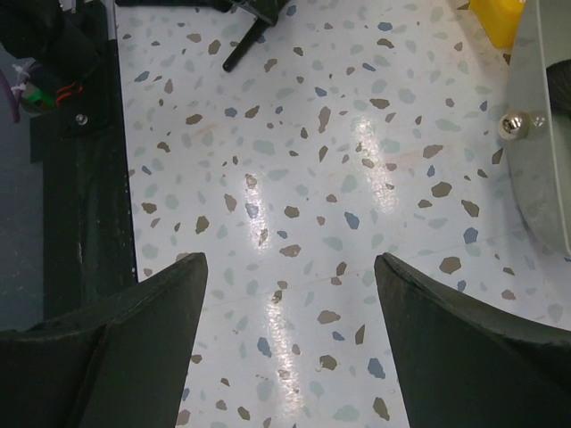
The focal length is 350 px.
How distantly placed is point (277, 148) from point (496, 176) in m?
0.21

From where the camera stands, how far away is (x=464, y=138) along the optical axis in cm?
33.9

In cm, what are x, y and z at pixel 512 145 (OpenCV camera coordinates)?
(18.8, -6.3, 29.6)

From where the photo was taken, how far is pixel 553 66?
298 mm

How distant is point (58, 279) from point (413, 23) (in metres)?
0.48

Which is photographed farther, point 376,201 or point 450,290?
point 376,201

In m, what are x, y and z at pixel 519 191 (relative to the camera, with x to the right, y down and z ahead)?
(0.187, -0.023, 0.287)

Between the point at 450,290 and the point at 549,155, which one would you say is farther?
the point at 549,155

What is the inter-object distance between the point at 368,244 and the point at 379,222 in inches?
0.94

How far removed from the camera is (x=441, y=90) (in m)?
0.36

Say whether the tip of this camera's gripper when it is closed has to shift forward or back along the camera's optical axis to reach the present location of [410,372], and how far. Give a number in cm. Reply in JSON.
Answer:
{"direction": "back", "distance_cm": 4.3}

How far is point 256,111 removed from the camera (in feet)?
1.29

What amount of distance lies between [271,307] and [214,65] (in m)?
0.29

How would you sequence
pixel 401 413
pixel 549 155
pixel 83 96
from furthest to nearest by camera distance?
pixel 83 96 > pixel 401 413 > pixel 549 155

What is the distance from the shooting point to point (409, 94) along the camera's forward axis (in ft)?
1.19

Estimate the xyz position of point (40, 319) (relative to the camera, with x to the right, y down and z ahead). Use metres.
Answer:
(-0.276, 0.110, 0.380)

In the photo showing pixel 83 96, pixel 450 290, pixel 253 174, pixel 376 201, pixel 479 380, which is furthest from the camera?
pixel 83 96

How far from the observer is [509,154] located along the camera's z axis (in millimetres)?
307

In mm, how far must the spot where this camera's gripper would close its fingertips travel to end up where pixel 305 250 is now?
196

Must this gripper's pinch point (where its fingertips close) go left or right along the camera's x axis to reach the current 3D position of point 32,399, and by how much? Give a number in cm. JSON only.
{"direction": "left", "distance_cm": 4.0}

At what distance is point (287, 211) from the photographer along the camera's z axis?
0.36 metres

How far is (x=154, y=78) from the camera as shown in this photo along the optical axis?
0.44 meters

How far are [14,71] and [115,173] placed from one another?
9.54 inches

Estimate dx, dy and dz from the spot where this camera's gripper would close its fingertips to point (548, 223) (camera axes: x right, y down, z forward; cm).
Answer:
(17.6, -1.5, 8.7)

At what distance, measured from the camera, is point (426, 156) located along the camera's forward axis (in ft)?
1.12

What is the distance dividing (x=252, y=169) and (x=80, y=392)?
32.5 centimetres
